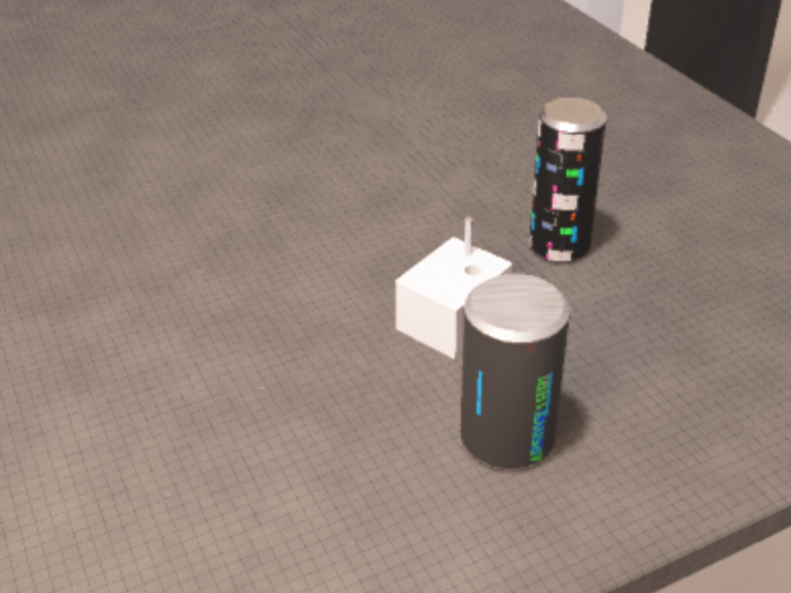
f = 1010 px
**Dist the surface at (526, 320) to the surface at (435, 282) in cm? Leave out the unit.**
16

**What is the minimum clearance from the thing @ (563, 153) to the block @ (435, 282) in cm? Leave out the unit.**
7

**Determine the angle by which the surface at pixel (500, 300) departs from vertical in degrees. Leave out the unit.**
90

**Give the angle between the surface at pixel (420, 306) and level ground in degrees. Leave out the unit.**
89

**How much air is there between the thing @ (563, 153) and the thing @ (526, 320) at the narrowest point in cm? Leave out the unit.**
18

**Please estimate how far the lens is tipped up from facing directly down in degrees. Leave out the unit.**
52

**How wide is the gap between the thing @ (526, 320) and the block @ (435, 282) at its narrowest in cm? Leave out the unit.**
6

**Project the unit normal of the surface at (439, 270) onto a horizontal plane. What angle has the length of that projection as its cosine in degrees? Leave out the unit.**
90

